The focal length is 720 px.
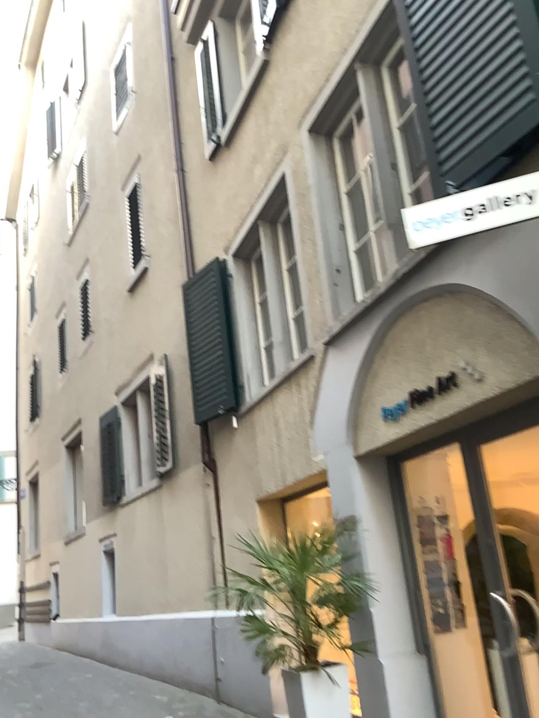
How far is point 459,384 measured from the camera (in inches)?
146

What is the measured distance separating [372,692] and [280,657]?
58 cm

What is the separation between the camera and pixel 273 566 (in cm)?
443

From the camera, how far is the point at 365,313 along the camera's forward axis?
15.1ft

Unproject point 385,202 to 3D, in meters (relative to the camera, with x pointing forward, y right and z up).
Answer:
(4.76, 0.77, 1.04)

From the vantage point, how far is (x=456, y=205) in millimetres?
2923

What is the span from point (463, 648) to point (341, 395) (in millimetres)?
1796

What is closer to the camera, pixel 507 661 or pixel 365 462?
pixel 507 661

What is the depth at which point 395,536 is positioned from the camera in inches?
181

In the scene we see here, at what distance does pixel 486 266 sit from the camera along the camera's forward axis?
344 cm

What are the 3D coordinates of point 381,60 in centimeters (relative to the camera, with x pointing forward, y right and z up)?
(479, 75, 198)

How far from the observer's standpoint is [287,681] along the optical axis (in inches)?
169

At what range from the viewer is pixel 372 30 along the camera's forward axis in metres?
4.76

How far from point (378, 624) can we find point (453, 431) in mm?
1365

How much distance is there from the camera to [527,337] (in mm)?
3204

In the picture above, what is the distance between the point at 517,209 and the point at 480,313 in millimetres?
803

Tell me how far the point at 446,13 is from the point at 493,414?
197 centimetres

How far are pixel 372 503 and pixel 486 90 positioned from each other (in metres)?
2.59

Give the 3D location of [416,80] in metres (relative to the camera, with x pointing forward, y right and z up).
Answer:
(3.65, 0.74, 1.41)
